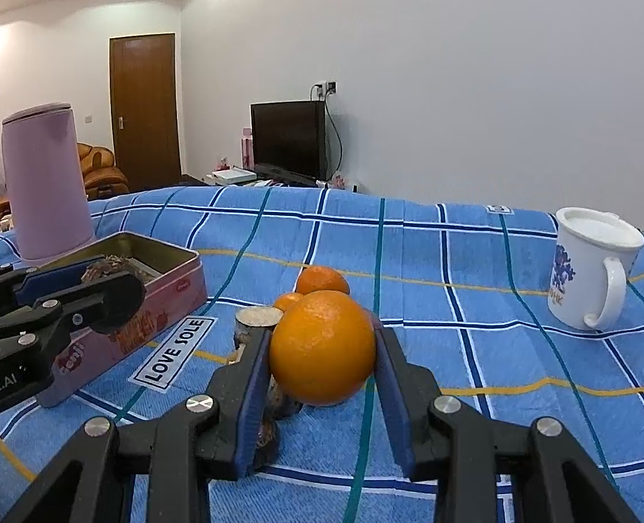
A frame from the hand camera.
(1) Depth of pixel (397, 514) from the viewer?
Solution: 13.4 centimeters
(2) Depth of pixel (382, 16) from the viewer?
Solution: 135.4 centimeters
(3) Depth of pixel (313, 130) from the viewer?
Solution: 178.8 centimeters
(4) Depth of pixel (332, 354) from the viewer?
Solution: 10.2 centimeters
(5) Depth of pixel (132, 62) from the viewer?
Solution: 330.9 centimeters
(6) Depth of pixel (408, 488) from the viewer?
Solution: 14.8 centimeters
